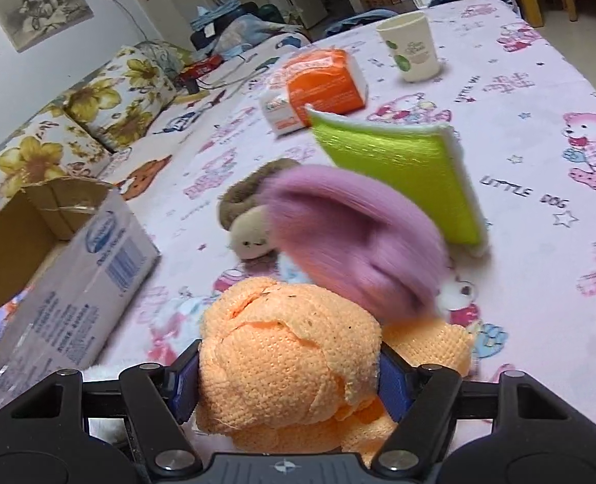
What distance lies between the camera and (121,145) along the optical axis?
1.303 metres

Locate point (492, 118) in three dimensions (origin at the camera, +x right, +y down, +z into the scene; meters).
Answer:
(0.172, -0.111, 0.296)

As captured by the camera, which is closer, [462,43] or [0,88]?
[462,43]

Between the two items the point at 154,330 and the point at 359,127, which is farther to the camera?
the point at 154,330

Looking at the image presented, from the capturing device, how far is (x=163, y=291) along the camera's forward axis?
321 millimetres

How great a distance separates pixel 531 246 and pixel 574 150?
4.16 inches

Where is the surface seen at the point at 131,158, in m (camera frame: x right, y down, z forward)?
(-0.536, -0.277, 1.141)

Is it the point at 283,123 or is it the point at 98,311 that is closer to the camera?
the point at 98,311

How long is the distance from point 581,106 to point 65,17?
2004 millimetres

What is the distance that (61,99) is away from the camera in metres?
1.203

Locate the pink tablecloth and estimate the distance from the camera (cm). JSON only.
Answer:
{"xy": [592, 394], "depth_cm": 12.2}

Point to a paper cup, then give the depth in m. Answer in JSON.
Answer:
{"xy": [409, 48], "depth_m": 0.384}

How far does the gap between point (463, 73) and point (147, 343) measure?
0.429 meters

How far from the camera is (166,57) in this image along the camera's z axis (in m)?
1.638

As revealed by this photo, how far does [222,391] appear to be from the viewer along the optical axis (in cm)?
10.4

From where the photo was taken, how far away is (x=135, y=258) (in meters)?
0.337

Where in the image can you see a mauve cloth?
(351, 235)

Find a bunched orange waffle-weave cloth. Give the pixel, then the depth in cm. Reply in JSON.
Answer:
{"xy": [285, 342], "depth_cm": 10.7}

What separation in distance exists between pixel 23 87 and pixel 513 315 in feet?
5.716

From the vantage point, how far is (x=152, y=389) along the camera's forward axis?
80mm

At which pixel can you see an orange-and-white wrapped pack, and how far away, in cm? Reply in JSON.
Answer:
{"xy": [321, 84], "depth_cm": 39.6}

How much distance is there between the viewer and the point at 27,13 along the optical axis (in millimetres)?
1164
